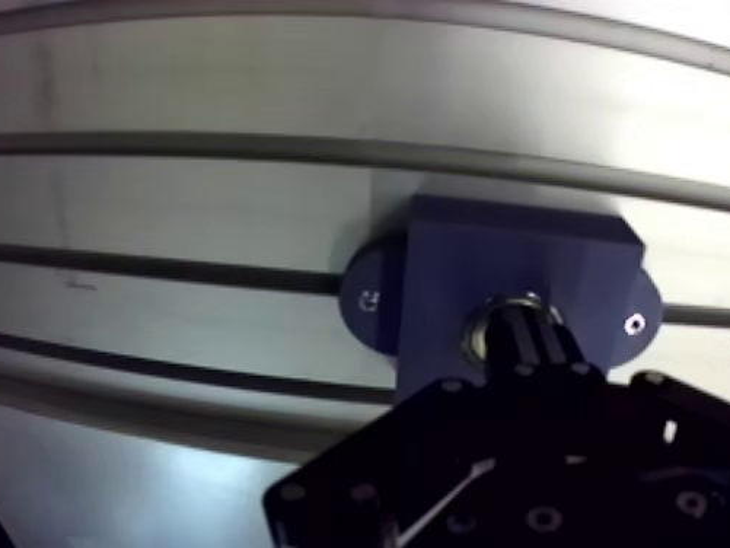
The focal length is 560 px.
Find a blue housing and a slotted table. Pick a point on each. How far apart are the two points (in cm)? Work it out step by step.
Blue housing: pixel (519, 245), depth ≈ 16.9 cm
Slotted table: pixel (177, 204), depth ≈ 18.8 cm
Gap across the image ≈ 12.0 cm
Depth gap = 18.8 - 16.9 = 1.9 cm
Total distance = √(gap across the image² + depth gap²) = √(12.0² + 1.9²) = 12.1 cm
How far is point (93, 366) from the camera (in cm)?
22.5
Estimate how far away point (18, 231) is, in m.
0.19
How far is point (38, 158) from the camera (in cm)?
17.8
